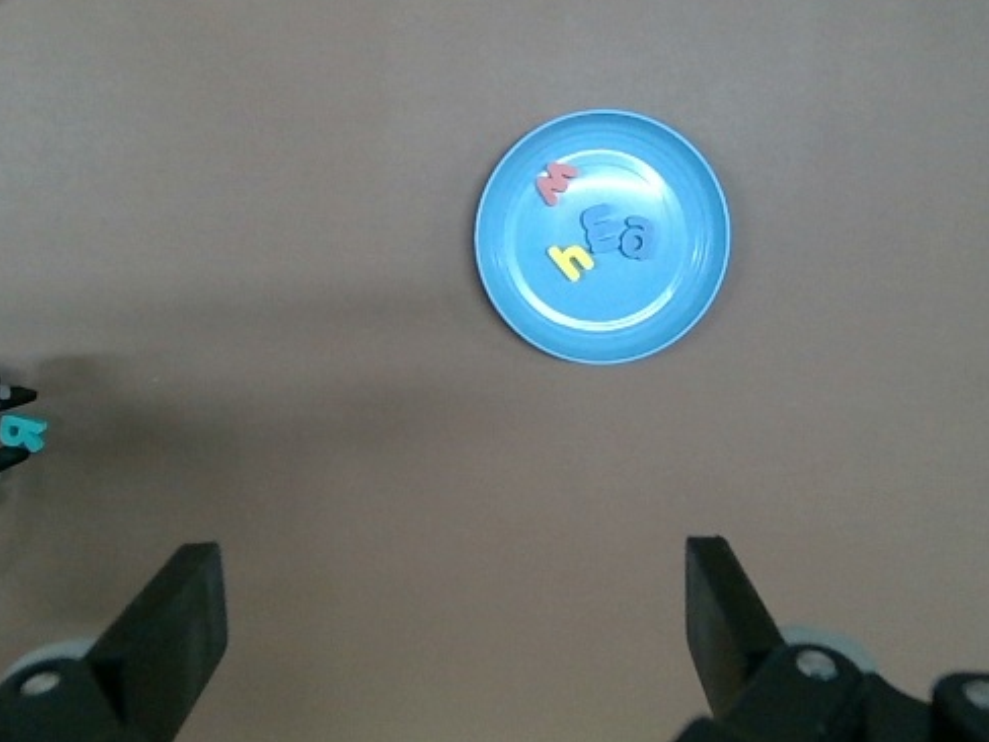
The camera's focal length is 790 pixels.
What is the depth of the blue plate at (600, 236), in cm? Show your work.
Actual span ≈ 19.6 cm
Edges: (512, 326), (691, 147)
Span in the image = √((691 − 512)² + (326 − 147)²) = 253 px
Depth = focal length × actual span ÷ span in the image = 790 × 19.6 ÷ 253 = 61.2 cm
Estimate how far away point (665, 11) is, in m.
0.614
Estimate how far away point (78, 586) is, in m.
0.652
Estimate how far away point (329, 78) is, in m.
0.617
